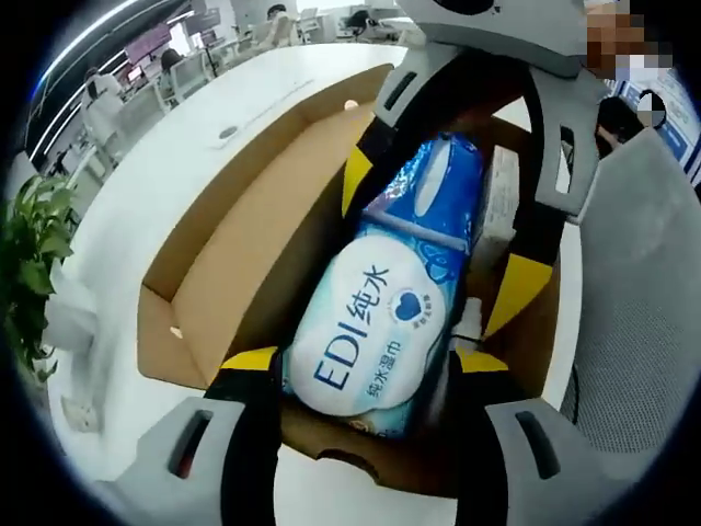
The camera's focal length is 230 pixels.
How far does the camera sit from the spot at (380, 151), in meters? 0.115
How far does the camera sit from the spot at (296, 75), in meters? 0.457
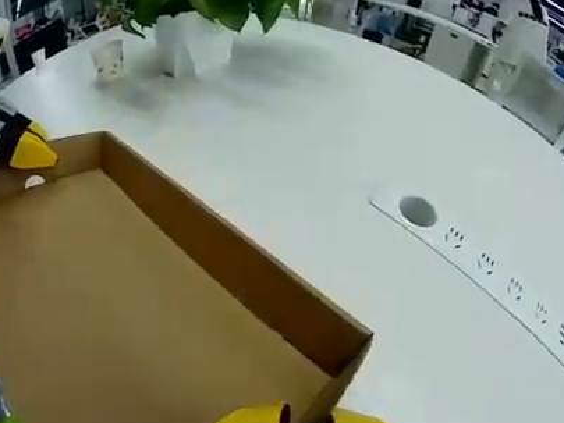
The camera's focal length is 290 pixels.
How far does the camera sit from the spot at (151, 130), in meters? 0.350
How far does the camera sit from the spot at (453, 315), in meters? 0.197
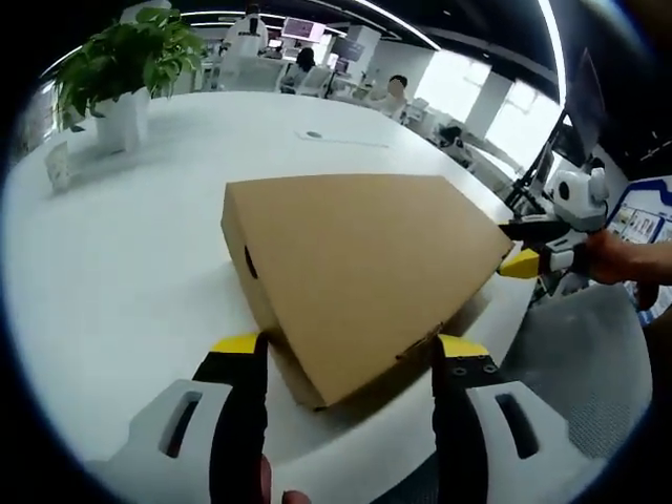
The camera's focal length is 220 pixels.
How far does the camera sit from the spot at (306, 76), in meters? 2.102
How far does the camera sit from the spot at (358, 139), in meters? 0.595
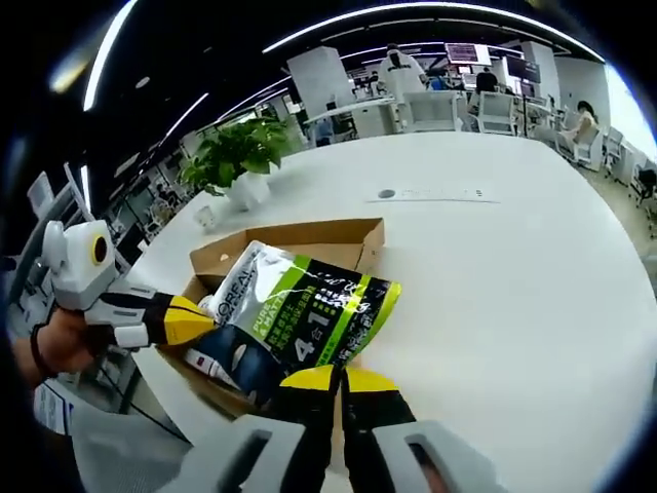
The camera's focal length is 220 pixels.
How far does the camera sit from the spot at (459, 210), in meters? 0.361
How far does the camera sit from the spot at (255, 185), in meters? 0.644
